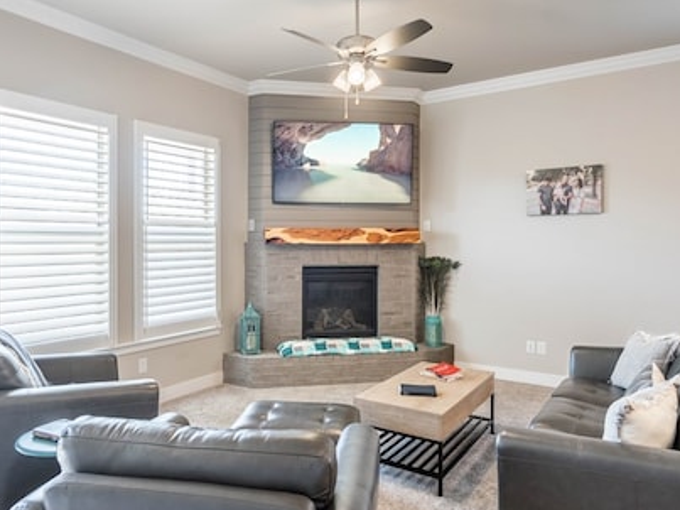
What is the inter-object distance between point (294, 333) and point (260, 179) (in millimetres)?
1604

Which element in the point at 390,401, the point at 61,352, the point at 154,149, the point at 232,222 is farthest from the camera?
the point at 232,222

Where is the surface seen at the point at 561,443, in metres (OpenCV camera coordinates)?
(0.81, 0.69, 1.98)

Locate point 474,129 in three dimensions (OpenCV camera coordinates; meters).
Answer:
(1.41, -1.32, 5.58)

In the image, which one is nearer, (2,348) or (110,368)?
(2,348)

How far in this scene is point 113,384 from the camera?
8.44ft

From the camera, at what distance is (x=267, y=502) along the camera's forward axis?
4.31 ft

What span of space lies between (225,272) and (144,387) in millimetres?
2606

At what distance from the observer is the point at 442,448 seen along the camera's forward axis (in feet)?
9.93

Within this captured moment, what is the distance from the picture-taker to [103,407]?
2.45 m

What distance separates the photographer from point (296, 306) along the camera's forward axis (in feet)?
17.5

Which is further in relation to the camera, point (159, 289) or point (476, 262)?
point (476, 262)

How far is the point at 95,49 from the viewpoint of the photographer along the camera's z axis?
388 cm

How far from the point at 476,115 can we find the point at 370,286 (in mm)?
2106

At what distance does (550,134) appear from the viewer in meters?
5.17

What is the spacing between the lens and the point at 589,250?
16.5ft

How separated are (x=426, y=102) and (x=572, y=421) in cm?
393

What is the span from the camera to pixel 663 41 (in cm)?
441

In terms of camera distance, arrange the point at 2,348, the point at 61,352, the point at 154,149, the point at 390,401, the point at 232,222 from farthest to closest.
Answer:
the point at 232,222
the point at 154,149
the point at 61,352
the point at 390,401
the point at 2,348

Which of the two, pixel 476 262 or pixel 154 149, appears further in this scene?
pixel 476 262

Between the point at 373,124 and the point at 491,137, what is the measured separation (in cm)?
122

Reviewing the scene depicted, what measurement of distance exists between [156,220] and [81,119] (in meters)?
1.00

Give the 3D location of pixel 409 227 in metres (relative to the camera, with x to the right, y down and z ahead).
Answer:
(0.74, -0.30, 5.73)
